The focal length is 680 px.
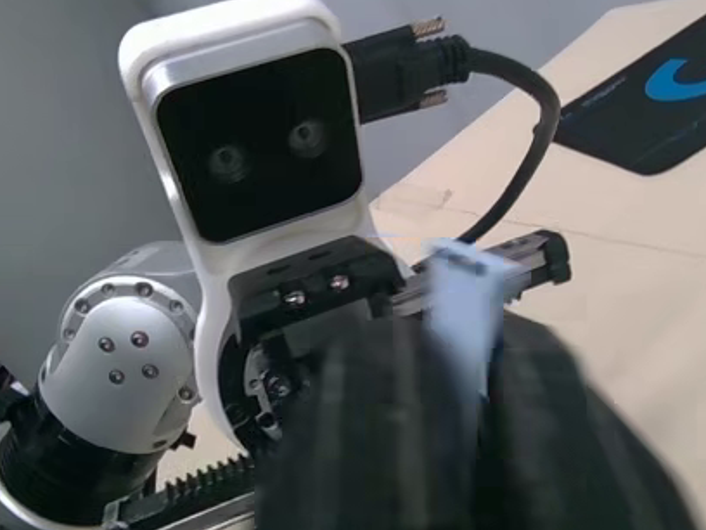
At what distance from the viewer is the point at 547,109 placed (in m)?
0.200

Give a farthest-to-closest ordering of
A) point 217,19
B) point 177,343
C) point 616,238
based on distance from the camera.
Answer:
point 616,238 > point 177,343 > point 217,19

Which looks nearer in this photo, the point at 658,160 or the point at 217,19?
the point at 217,19

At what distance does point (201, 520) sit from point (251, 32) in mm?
99

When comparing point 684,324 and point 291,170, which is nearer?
point 291,170

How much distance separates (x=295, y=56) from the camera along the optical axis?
0.447 feet

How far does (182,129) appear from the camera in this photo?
13.8 centimetres

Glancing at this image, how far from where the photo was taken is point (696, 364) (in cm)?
31.4

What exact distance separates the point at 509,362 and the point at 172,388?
7.31 inches

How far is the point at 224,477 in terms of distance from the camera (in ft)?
0.481

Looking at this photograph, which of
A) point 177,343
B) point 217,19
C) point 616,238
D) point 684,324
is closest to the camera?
point 217,19

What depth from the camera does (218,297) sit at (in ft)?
0.535

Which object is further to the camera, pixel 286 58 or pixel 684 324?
pixel 684 324

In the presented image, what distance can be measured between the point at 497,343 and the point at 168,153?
8.9cm

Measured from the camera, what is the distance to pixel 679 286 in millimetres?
365

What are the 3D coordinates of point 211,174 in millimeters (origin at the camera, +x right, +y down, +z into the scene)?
(-30, -19, 145)

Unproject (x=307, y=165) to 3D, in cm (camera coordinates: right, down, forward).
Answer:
(-1.0, -2.2, 15.2)

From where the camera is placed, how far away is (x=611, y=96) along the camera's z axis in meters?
0.623

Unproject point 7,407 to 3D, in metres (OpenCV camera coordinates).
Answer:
(-0.131, 0.054, 0.259)

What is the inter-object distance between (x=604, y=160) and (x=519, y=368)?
1.631 ft

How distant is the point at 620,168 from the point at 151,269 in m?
0.390

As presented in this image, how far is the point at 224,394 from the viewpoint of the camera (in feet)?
0.527

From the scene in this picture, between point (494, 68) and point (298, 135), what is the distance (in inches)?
2.25
